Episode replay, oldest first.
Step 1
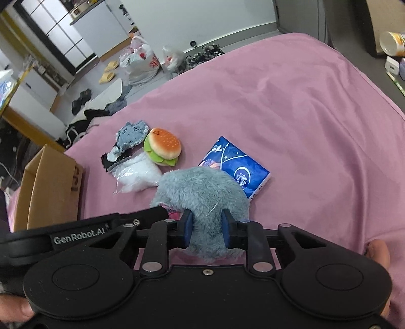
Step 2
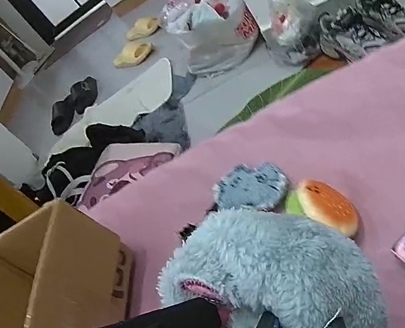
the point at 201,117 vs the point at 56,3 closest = point at 201,117
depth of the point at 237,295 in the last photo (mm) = 138
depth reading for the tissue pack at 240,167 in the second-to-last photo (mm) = 195
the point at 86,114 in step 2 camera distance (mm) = 1824
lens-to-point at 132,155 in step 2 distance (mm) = 1280
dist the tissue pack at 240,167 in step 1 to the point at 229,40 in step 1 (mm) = 1274
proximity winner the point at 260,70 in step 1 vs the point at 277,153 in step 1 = point at 277,153 in step 1
